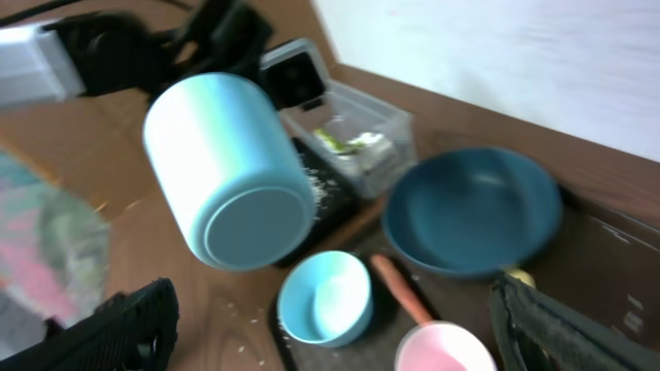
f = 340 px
The lateral offset of the tray seen at (594, 271) from the gripper fingertips is 27.8 cm to the right.
The approach depth from the fingertips to the tray seen at (594, 271) is about 20.7 cm.
